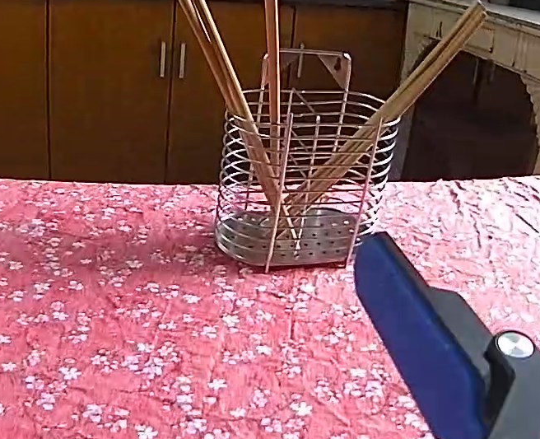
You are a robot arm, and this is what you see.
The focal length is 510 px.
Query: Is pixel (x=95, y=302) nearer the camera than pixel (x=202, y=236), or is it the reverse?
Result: Pixel (x=95, y=302) is closer to the camera.
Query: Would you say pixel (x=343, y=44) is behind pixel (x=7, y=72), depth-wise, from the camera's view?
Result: yes
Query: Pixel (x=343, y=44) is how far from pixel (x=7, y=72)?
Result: roughly 105.4 cm
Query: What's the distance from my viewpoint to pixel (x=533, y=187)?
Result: Its depth is about 65.2 cm.
